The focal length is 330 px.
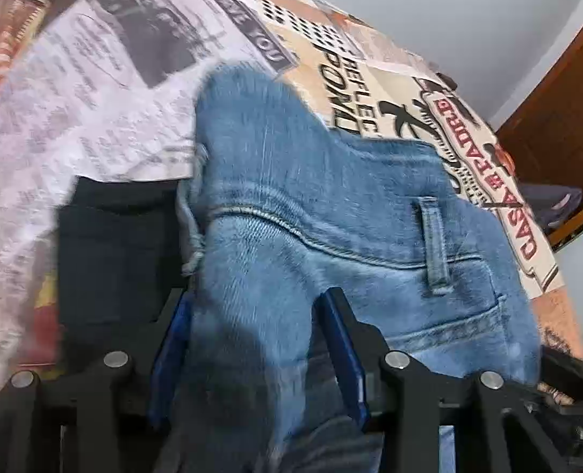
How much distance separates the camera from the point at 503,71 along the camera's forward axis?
61.21 inches

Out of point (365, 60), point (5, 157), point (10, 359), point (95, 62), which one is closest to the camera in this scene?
point (10, 359)

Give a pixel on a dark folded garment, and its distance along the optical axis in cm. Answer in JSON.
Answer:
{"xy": [113, 255], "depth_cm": 15.6}

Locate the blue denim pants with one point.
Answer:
(328, 217)

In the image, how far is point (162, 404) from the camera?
0.07m

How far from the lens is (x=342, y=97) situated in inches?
12.16

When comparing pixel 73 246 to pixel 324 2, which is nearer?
pixel 73 246

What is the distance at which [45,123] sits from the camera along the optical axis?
18.3 cm

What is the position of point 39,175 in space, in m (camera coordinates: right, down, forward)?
(-0.168, -0.039, 0.171)

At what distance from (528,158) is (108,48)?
7.682 feet

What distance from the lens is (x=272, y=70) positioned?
270 mm

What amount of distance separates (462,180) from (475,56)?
5.428 ft

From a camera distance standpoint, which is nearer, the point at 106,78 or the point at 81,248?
the point at 81,248

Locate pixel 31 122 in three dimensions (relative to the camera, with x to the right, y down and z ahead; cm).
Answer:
(-19.6, -8.5, 18.1)

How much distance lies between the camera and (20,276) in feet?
0.50

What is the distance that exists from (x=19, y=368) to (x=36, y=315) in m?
0.04

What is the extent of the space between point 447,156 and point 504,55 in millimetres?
1825

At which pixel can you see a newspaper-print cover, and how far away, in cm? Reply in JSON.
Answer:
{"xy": [129, 45], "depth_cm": 22.5}

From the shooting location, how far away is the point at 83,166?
0.18 m

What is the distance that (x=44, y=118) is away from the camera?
0.605 feet
